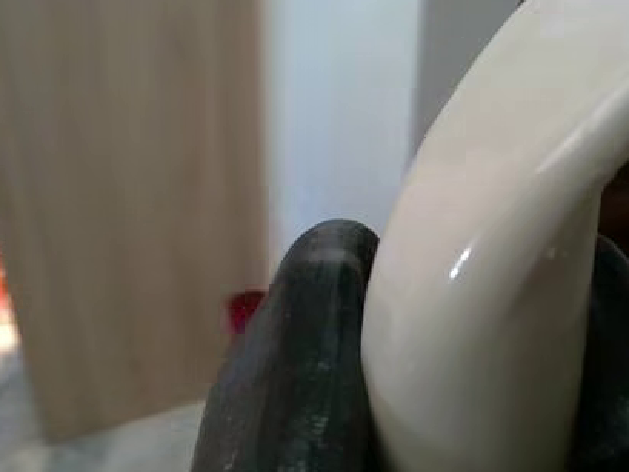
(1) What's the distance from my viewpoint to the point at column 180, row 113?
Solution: 98.5 cm, roughly.
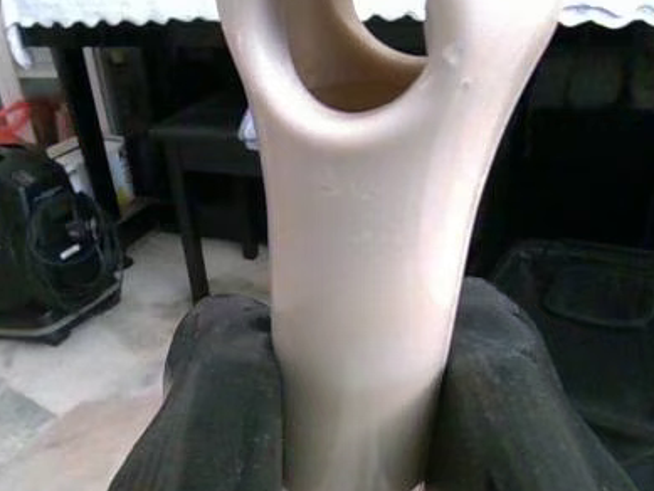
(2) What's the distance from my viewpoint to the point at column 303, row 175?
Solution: 6.7 cm, roughly.
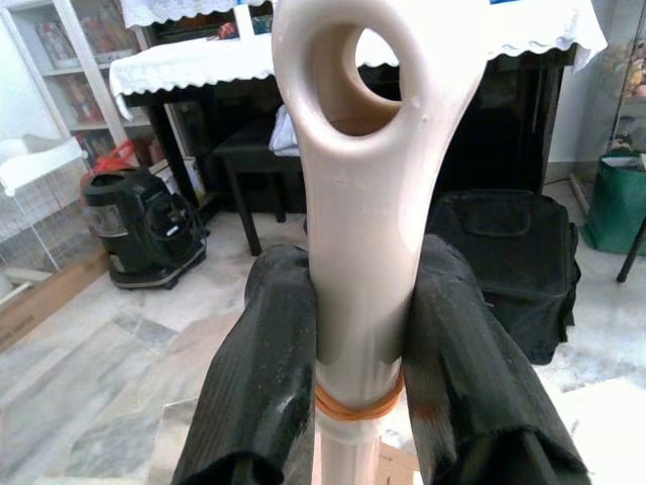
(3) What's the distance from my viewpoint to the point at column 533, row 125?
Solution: 117.3 cm, roughly.
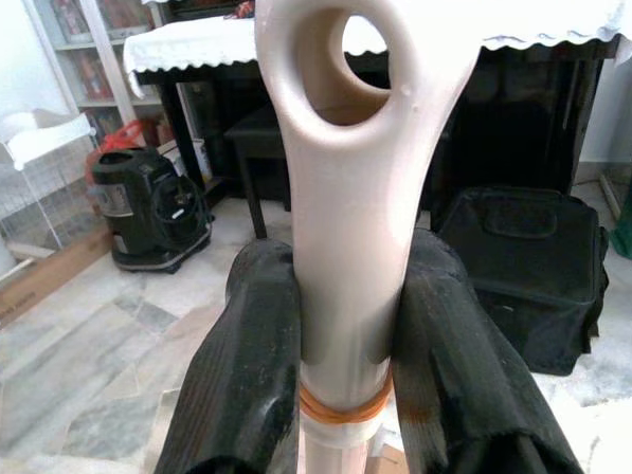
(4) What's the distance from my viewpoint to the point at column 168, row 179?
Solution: 132.8 cm, roughly.
